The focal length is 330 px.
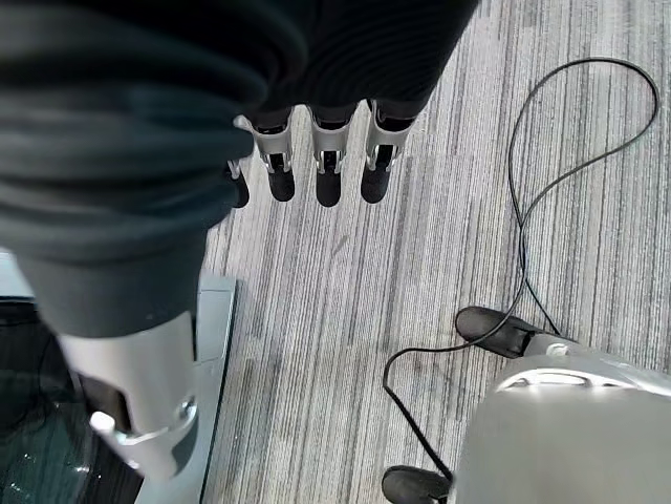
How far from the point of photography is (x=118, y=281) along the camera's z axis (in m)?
0.06

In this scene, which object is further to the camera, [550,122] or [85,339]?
[550,122]

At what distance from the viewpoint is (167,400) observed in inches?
3.04

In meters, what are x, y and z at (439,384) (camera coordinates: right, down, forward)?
(0.202, 0.194, 0.557)

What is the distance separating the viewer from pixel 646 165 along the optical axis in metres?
0.50

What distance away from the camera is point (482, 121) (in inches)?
22.97

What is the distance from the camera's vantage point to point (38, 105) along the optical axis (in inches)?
1.87

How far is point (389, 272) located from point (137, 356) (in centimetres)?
56.4

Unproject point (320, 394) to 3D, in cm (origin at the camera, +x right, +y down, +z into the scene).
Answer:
(0.2, 24.0, 63.4)

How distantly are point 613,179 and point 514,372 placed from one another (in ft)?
1.39

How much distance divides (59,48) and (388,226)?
1.967ft

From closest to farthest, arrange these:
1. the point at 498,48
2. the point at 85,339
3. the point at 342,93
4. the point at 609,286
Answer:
the point at 85,339 → the point at 342,93 → the point at 609,286 → the point at 498,48

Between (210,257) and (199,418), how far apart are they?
33.9 centimetres

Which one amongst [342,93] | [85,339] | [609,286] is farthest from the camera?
[609,286]

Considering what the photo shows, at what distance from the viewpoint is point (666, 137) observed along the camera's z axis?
1.606ft

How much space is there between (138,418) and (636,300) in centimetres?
65.6

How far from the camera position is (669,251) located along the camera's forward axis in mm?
479

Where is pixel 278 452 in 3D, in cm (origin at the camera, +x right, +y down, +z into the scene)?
(-8.1, 36.1, 65.7)

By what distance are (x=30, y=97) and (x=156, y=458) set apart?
79mm

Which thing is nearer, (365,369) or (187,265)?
(187,265)

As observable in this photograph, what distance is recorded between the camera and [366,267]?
624mm

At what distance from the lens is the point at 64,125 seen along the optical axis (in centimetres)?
4.9

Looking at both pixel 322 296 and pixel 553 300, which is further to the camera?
pixel 322 296
